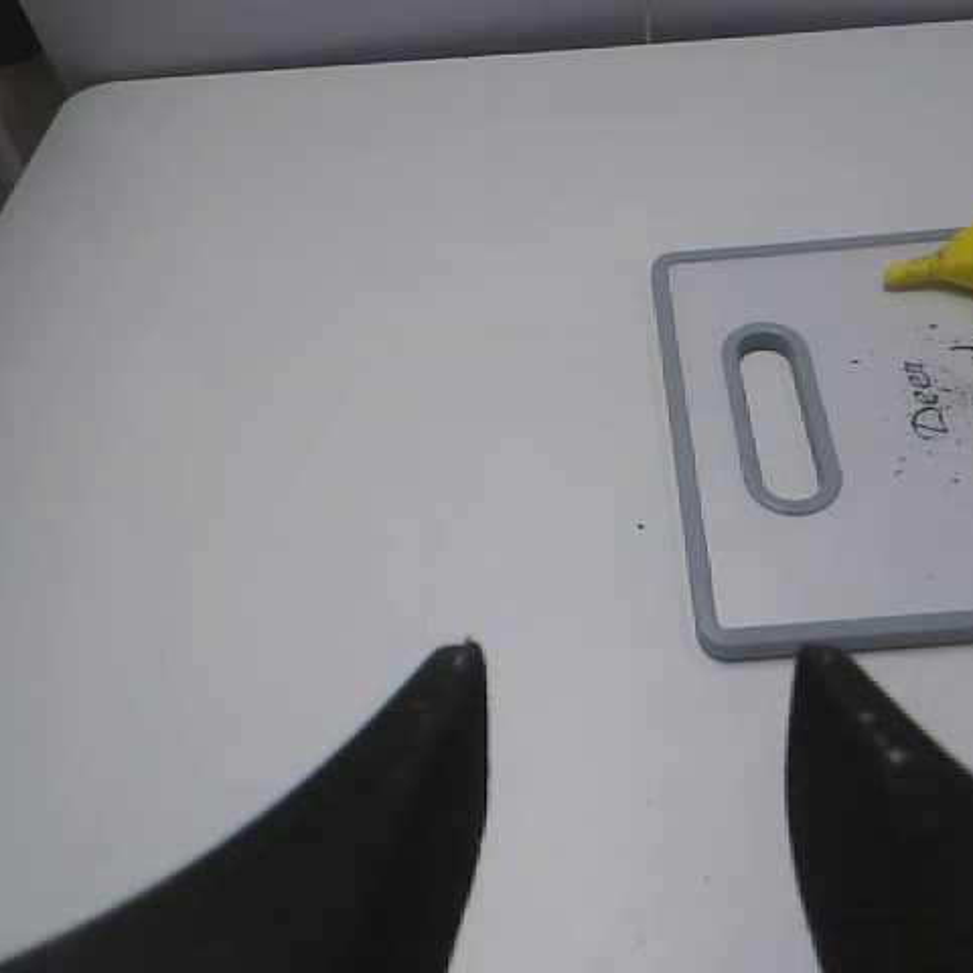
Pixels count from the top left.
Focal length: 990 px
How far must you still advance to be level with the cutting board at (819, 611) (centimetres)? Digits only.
23.2
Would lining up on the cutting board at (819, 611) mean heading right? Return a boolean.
True
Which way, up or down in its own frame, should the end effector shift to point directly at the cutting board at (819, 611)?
down
